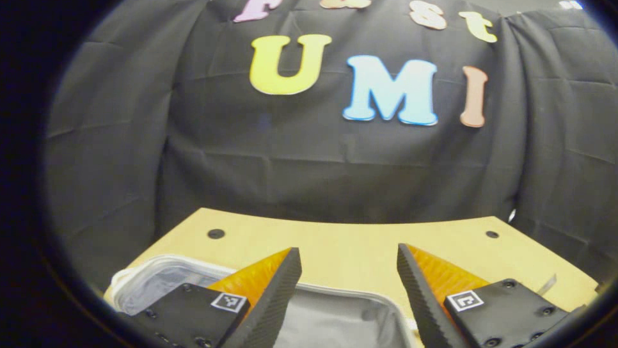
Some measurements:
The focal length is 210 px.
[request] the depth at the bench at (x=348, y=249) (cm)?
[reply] Around 54.7 centimeters.
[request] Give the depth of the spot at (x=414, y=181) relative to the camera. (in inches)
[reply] Around 33.1 inches.
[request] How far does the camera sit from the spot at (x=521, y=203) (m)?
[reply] Around 0.678 meters.
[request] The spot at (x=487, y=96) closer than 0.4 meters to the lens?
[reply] No.
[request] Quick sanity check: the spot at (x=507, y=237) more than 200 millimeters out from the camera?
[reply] Yes.
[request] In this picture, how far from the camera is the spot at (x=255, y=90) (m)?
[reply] Around 0.858 meters.
